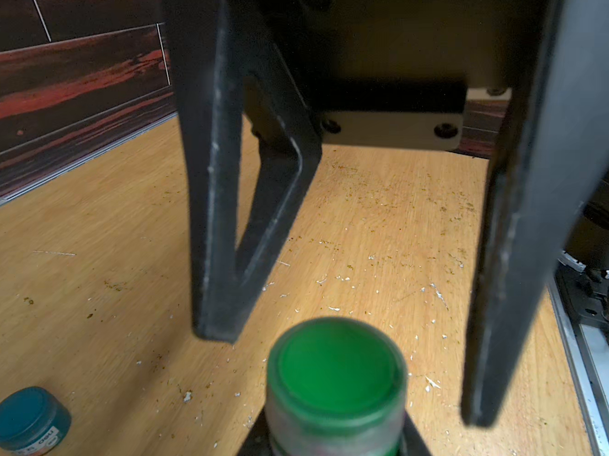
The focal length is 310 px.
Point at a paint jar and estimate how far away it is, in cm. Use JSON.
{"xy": [335, 366], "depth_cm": 6.8}
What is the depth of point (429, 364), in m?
0.282
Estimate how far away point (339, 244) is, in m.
0.394
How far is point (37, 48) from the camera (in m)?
0.431
